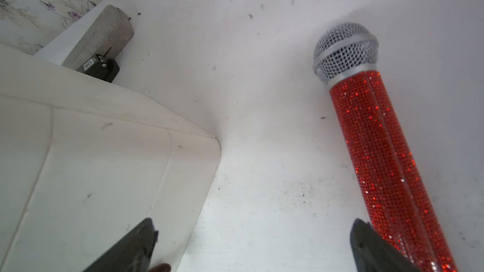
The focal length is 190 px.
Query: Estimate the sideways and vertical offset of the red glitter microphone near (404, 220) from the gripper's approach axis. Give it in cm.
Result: Go 10.0 centimeters right and 2.3 centimeters down.
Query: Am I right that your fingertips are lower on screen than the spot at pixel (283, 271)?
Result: No.
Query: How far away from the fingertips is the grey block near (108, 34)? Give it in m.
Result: I'd put it at 0.385 meters.
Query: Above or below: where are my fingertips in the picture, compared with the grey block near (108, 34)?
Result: In the picture, the fingertips are below the grey block near (108, 34).
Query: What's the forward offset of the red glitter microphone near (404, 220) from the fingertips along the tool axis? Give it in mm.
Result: Roughly 24 millimeters ahead of the tips.
